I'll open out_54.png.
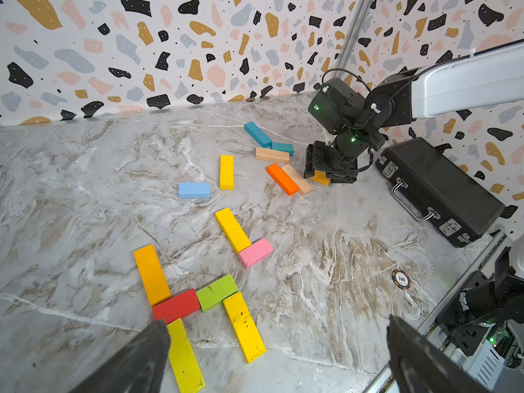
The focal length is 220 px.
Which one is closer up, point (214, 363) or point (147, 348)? point (147, 348)
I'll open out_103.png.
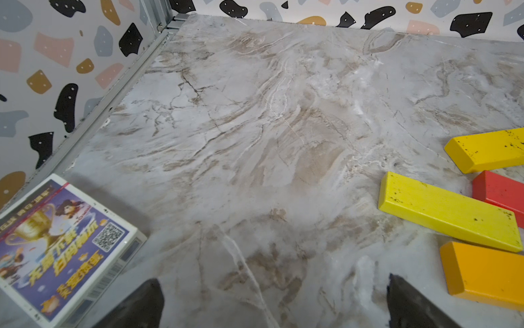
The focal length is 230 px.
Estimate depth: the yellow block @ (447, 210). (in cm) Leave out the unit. 16.1
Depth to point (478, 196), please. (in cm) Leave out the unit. 17.6
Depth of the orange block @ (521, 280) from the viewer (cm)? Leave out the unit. 13.3
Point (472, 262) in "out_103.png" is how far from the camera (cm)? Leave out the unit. 14.1
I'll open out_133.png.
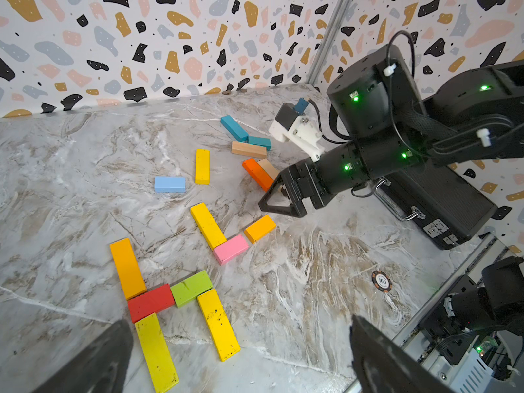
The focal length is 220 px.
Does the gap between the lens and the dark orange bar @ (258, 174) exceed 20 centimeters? yes
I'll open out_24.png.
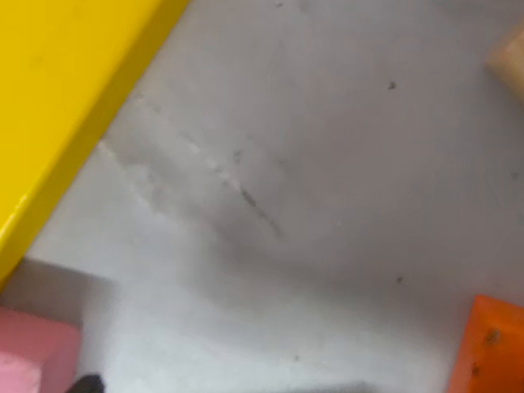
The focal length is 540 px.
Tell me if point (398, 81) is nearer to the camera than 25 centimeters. yes
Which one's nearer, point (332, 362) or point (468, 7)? point (468, 7)
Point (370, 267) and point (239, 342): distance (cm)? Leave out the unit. 3.2
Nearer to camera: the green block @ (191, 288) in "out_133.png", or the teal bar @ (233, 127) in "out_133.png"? green block
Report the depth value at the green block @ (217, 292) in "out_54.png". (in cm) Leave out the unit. 34.7
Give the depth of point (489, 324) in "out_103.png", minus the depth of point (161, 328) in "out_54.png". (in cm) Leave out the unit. 4.2
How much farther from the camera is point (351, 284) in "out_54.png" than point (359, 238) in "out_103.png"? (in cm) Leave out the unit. 23.9
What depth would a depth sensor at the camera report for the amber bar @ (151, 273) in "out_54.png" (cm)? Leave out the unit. 34.8
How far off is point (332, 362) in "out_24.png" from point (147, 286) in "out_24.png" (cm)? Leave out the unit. 4.3
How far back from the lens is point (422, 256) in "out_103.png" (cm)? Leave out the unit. 15.8
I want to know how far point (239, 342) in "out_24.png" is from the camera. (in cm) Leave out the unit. 12.6
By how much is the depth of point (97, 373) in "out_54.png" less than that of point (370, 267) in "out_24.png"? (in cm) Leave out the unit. 4.7
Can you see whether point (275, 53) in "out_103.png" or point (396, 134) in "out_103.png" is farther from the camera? point (275, 53) in "out_103.png"
